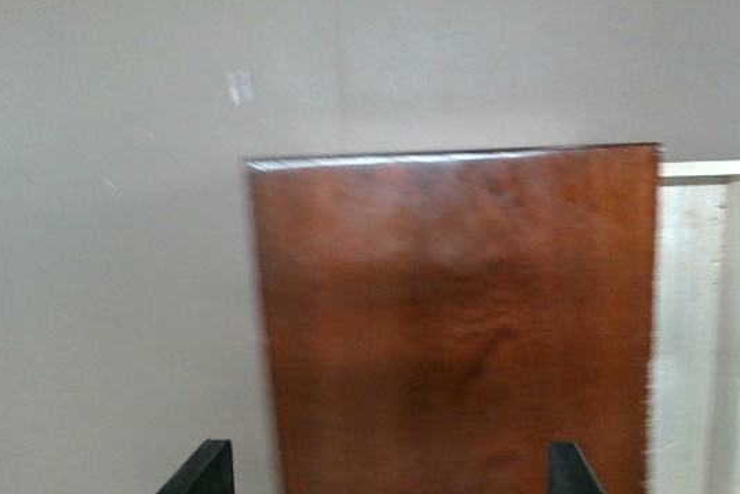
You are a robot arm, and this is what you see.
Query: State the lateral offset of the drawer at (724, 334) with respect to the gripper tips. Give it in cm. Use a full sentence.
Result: Compared with the fingertips, the drawer at (724, 334) sits off to the side by 26.0 cm right.
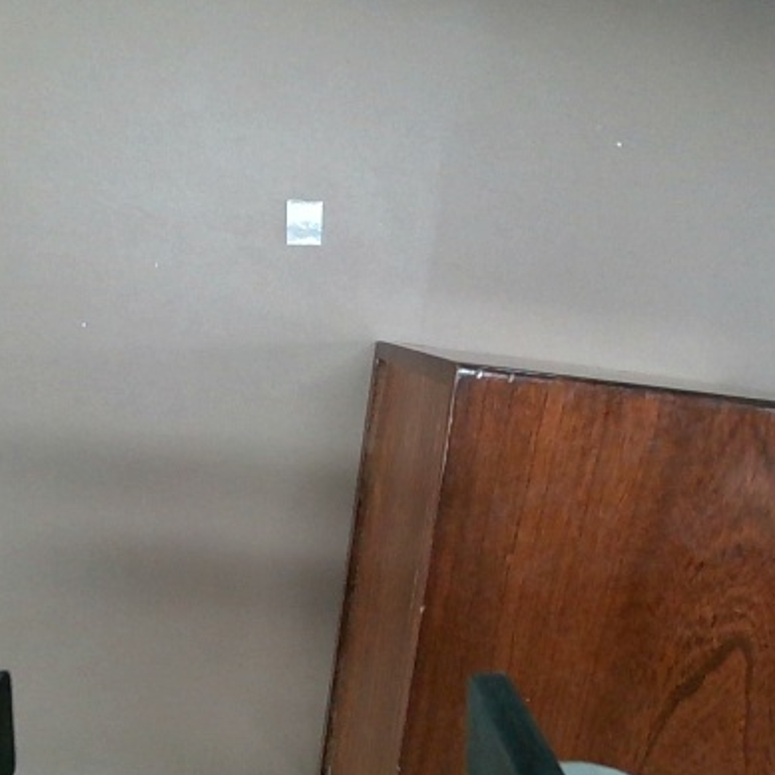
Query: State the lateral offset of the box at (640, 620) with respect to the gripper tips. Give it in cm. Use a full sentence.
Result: Compared with the fingertips, the box at (640, 620) sits off to the side by 17.5 cm right.
